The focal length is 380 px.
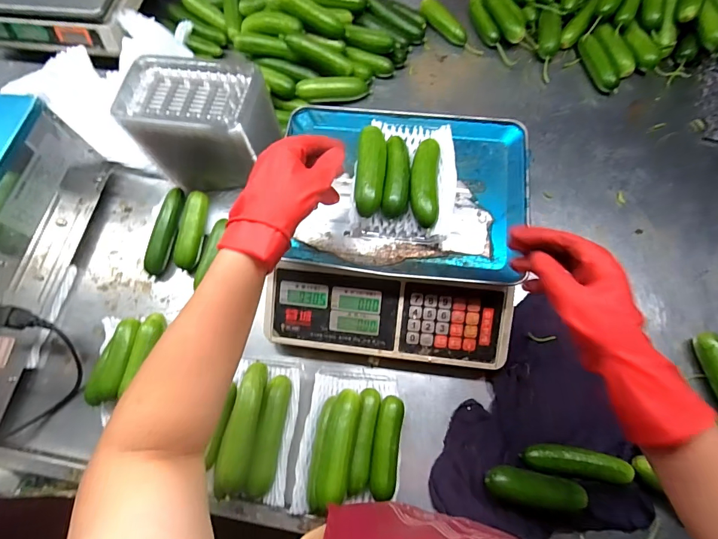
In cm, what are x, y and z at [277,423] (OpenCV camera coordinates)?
(-10.1, 19.1, 47.0)

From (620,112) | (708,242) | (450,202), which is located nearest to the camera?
(450,202)

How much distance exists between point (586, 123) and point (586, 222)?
0.185 m

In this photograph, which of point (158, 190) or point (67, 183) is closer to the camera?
point (67, 183)

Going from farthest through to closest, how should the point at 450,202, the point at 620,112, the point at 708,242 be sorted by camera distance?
the point at 620,112 → the point at 708,242 → the point at 450,202

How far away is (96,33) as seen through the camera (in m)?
0.681

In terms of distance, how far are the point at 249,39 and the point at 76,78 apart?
283mm

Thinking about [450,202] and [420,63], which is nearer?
[450,202]

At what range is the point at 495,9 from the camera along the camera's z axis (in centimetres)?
69.0

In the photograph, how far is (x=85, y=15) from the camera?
0.645 m

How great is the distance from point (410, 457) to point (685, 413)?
0.982 feet

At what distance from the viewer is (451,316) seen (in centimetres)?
48.2

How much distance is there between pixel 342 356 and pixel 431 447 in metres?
0.168

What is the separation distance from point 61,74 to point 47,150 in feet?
0.533

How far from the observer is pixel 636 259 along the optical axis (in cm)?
55.4

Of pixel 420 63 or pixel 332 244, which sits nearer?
pixel 332 244

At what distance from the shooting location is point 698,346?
48.8 cm

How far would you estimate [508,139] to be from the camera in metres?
0.518

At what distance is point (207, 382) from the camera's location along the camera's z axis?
0.994 feet

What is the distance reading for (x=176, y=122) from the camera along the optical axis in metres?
0.491

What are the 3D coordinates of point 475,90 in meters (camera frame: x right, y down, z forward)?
(0.213, -0.328, 0.693)

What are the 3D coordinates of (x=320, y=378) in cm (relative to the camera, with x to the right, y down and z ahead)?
(-5.1, 14.4, 50.2)

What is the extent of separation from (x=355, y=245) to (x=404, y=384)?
20.1cm
